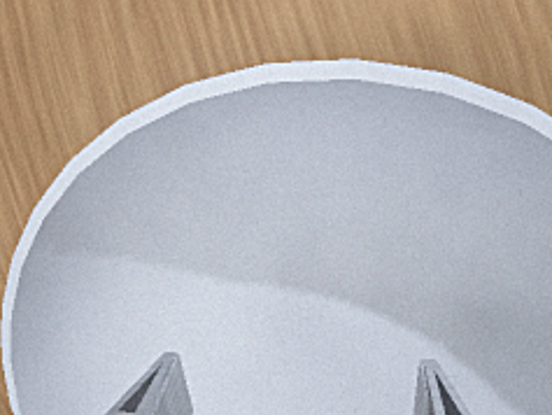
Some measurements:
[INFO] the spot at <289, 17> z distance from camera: 11.9 centimetres.
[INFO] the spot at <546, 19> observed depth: 10.3 centimetres.
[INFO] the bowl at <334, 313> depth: 12.8 centimetres.
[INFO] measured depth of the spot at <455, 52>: 11.0 centimetres.
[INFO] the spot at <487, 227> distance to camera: 10.6 centimetres.
